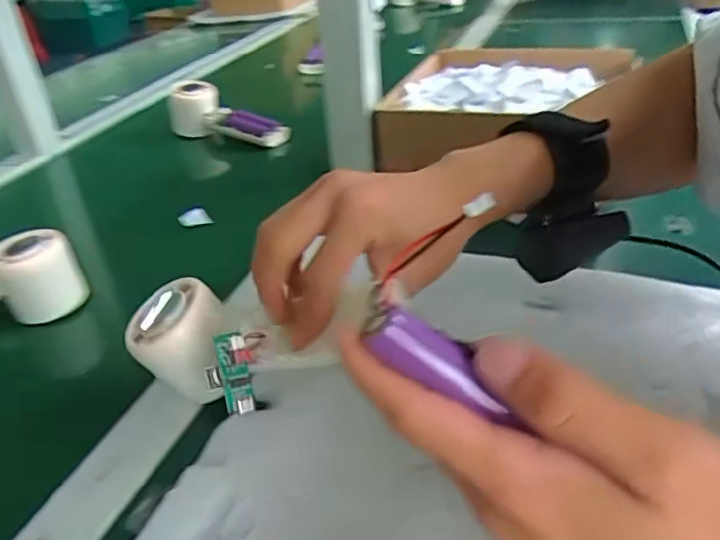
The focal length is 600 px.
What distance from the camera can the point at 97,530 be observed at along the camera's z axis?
0.29 m

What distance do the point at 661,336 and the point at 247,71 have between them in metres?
1.02

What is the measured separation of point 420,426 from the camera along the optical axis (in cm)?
18.8

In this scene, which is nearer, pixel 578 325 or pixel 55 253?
pixel 578 325

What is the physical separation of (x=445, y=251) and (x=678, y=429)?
0.17 metres

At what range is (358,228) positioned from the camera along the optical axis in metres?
0.29

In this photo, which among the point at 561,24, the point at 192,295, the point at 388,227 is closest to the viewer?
the point at 388,227

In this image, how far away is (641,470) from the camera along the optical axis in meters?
0.16

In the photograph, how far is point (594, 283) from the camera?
42.3cm

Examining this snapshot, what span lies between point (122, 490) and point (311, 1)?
4.941 feet

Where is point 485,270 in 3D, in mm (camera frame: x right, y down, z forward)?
(82, 0, 412)

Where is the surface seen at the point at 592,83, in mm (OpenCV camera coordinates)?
(218, -177, 602)

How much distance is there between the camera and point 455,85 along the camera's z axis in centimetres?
59.4

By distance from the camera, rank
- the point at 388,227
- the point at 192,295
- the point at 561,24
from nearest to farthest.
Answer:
the point at 388,227 → the point at 192,295 → the point at 561,24

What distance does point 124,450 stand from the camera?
0.33 m

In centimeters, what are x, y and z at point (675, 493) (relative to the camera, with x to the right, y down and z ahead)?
(7.9, 5.6, 15.9)

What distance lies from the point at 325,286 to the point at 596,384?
0.496ft

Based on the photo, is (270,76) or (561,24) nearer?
(561,24)

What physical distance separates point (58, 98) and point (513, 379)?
1.46 meters

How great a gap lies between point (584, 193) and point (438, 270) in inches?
4.33

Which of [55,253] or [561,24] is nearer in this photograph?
[55,253]

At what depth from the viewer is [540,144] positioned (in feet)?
1.16

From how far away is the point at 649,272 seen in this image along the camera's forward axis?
42.5cm
